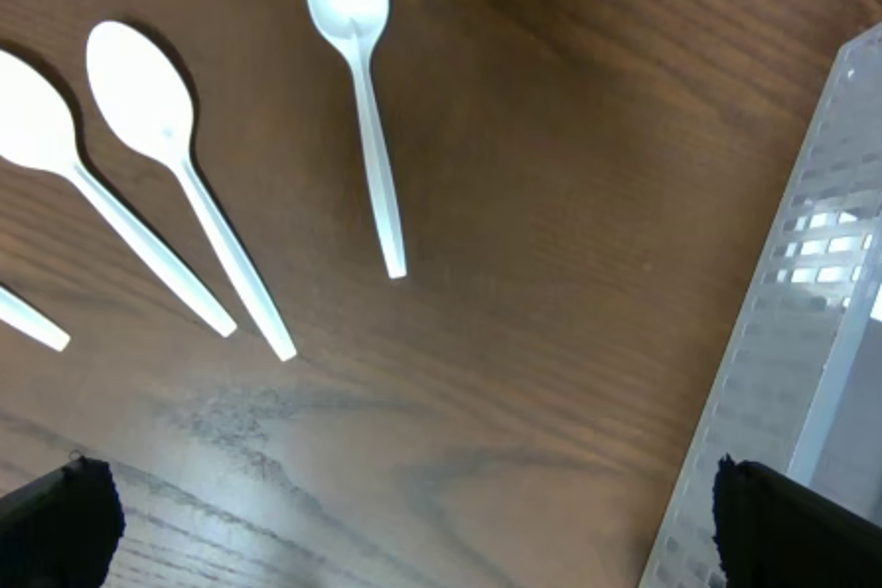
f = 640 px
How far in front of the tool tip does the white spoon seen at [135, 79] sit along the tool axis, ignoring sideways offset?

~222 mm

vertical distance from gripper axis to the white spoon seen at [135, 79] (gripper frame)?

up 23 mm

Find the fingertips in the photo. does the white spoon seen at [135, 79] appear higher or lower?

higher

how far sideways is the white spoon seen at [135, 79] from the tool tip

left 122 mm

